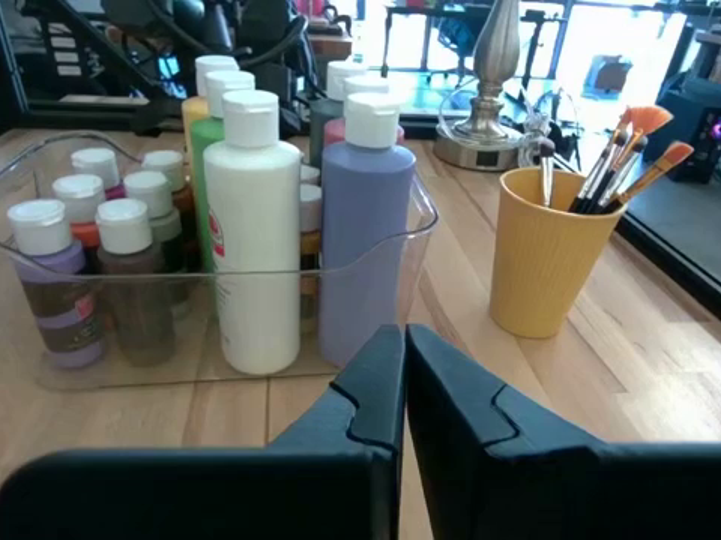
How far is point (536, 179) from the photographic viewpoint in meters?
0.342

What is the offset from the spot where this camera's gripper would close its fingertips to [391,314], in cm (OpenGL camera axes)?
(0.6, -0.9, -17.9)

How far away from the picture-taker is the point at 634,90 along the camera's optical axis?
14.290 ft

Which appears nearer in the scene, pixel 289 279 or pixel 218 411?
pixel 289 279

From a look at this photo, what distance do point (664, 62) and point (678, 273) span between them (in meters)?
4.043

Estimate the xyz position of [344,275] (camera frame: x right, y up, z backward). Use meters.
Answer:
(-0.008, -0.003, -0.262)

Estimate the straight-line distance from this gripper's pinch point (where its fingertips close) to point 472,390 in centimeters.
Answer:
3.7

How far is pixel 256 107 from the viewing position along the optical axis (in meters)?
0.224

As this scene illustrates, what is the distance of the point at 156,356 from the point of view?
0.919 ft

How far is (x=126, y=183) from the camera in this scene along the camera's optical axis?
0.960 feet

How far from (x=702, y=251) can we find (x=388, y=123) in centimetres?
268.3

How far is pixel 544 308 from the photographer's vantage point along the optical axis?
0.333 metres

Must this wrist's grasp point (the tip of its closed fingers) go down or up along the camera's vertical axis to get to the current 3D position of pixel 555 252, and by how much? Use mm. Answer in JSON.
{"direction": "up", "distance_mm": 28}

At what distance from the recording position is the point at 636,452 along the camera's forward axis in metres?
0.036

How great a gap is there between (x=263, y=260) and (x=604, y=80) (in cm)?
512.7

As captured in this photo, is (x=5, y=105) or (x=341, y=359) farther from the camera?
(x=5, y=105)

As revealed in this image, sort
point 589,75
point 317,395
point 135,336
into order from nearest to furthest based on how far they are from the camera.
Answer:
point 135,336
point 317,395
point 589,75

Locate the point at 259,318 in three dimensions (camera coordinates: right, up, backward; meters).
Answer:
(-0.056, -0.027, -0.272)

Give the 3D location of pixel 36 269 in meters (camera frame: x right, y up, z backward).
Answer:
(-0.154, 0.000, -0.231)

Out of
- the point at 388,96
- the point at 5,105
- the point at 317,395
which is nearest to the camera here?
the point at 388,96

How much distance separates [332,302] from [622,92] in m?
5.116

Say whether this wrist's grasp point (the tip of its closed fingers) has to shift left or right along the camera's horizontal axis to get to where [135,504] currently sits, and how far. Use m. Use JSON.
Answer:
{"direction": "left", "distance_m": 0.028}

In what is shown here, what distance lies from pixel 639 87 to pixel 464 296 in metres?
4.939

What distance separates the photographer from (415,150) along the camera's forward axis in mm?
699

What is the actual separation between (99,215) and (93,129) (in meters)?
0.521

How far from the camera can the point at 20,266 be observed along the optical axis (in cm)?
23.1

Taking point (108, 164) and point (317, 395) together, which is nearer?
point (317, 395)
